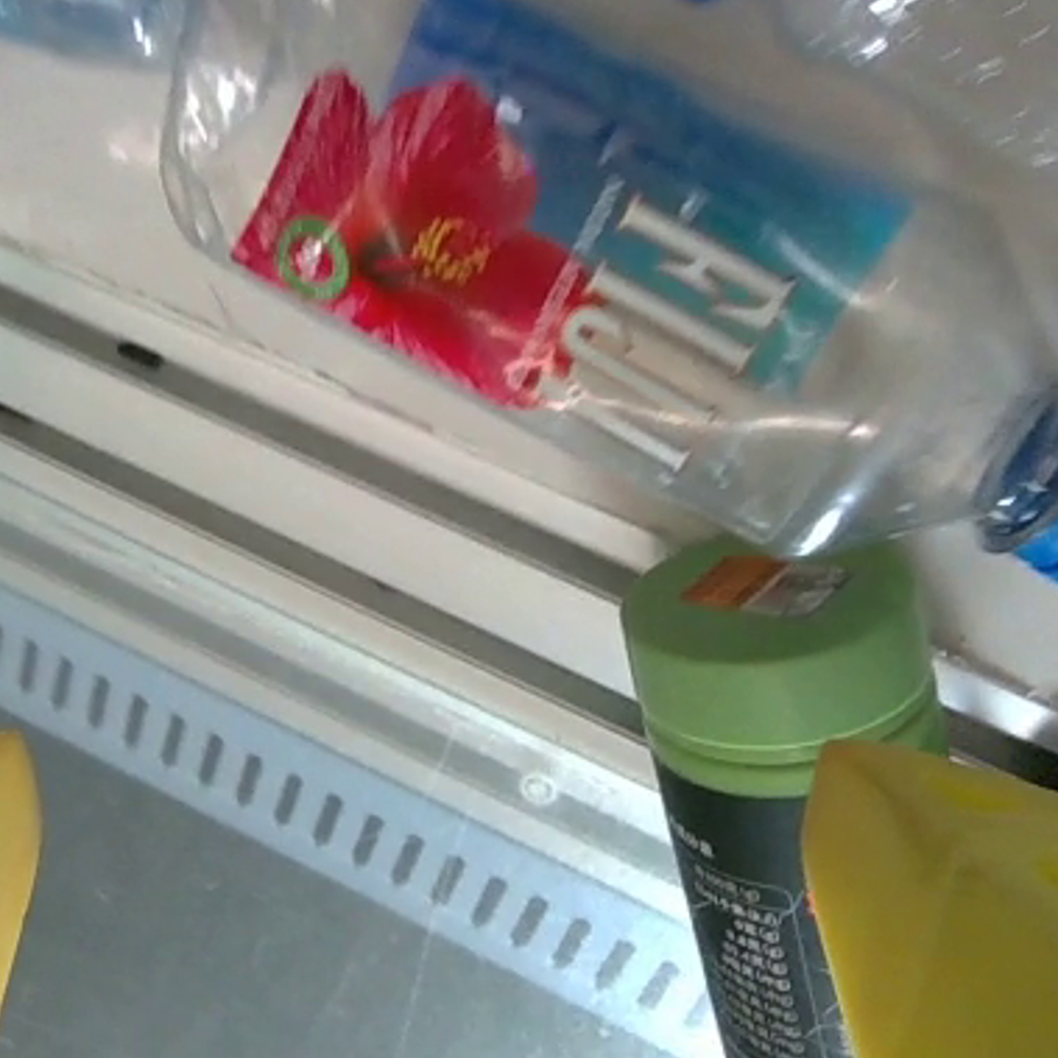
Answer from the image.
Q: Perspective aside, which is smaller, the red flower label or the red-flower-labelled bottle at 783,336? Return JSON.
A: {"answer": "red flower label"}
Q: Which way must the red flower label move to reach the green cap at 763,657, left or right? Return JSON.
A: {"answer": "right"}
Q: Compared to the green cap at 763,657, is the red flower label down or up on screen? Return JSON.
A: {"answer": "up"}
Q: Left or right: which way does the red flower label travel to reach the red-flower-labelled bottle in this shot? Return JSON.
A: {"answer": "right"}
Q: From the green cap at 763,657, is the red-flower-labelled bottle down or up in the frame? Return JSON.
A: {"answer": "up"}
